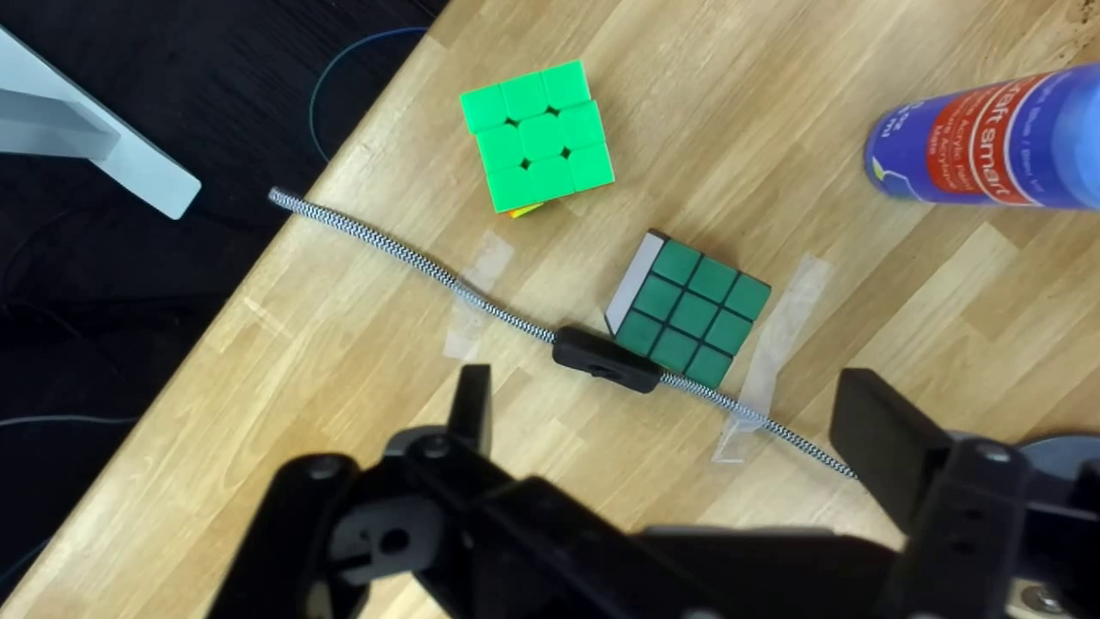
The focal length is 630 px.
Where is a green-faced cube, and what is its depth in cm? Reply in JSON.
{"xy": [681, 315], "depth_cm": 29.0}
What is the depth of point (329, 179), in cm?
33.7
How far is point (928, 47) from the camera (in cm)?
31.8
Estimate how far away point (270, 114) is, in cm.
102.4
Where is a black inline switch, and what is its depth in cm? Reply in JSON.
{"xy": [586, 353], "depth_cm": 33.0}
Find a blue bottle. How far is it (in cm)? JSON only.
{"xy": [994, 144], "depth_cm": 23.5}
